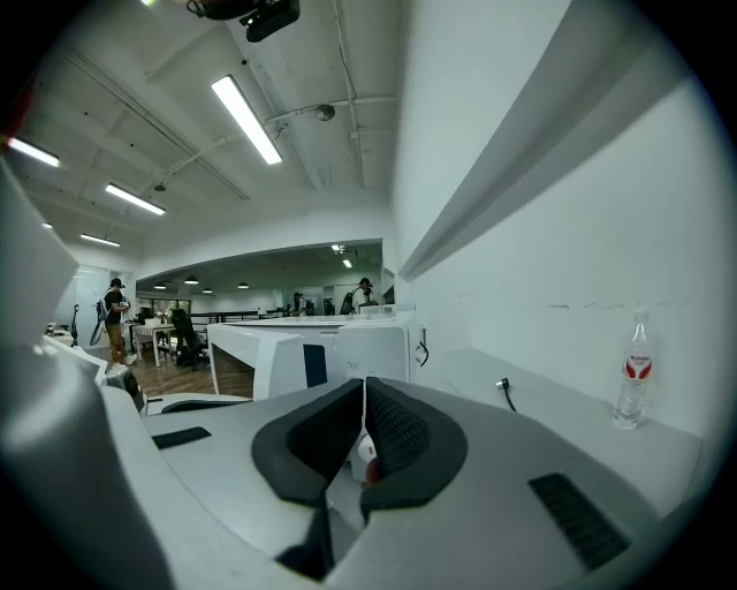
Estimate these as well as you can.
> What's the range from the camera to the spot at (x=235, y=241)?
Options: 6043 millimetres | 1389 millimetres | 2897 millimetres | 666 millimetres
2897 millimetres
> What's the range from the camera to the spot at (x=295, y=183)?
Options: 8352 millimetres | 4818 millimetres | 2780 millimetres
2780 millimetres
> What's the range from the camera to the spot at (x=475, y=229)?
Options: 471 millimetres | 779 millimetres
779 millimetres
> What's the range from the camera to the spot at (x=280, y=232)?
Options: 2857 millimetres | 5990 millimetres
2857 millimetres
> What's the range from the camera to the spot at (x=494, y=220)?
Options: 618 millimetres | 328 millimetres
618 millimetres
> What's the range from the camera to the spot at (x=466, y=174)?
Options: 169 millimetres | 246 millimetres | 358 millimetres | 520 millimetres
520 millimetres
